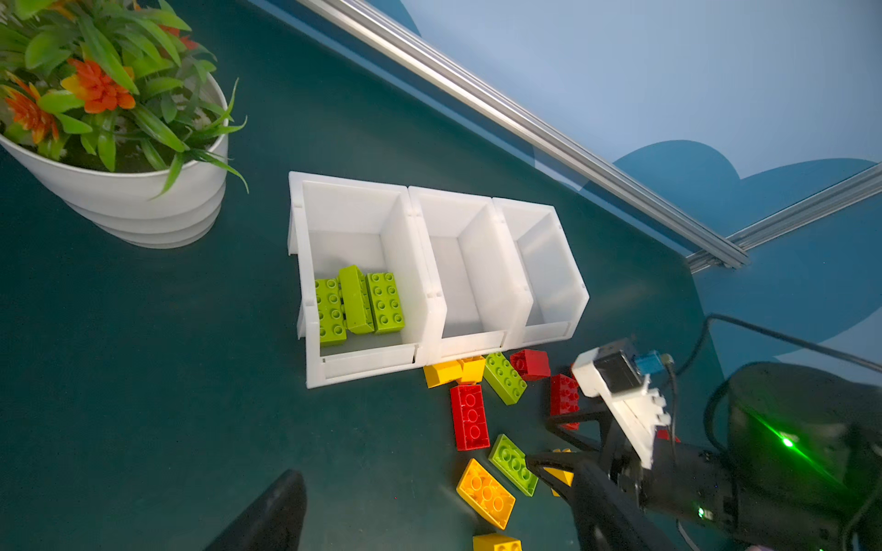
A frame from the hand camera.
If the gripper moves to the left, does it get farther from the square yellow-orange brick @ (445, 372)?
yes
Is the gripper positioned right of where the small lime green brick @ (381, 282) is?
yes
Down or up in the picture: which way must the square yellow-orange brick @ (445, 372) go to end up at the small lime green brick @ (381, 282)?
up
